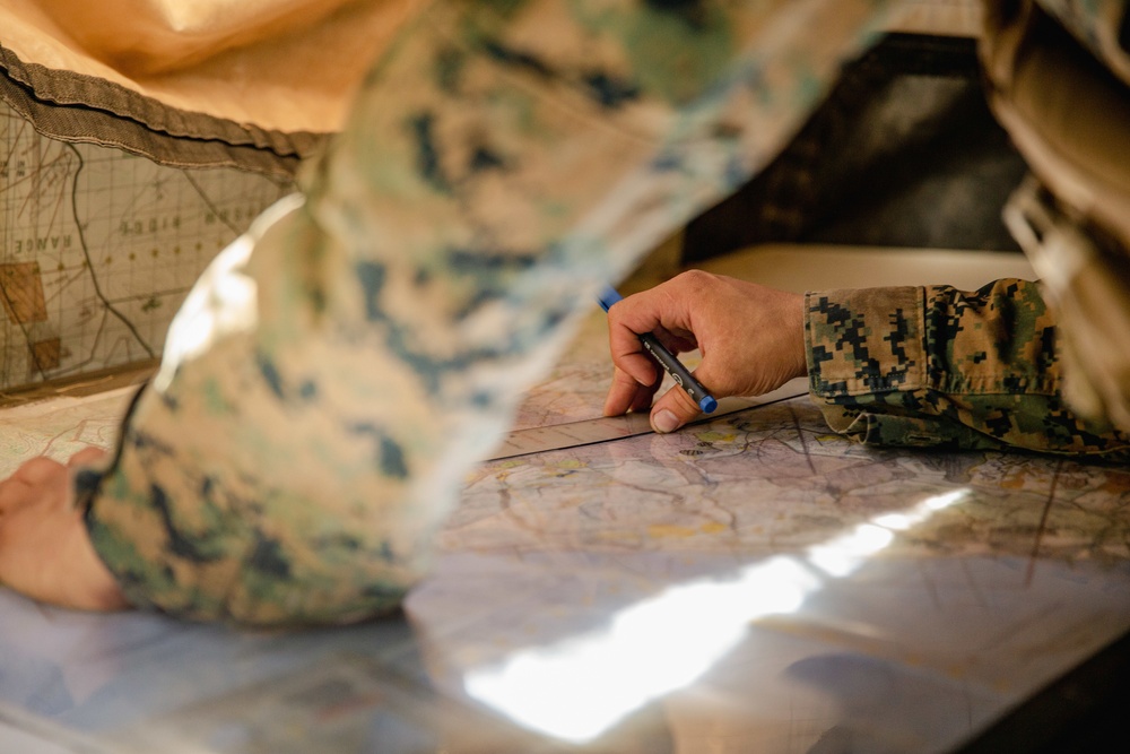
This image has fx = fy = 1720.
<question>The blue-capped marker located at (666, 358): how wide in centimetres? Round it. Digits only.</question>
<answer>1</answer>
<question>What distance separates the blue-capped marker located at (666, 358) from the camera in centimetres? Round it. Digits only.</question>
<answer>107</answer>
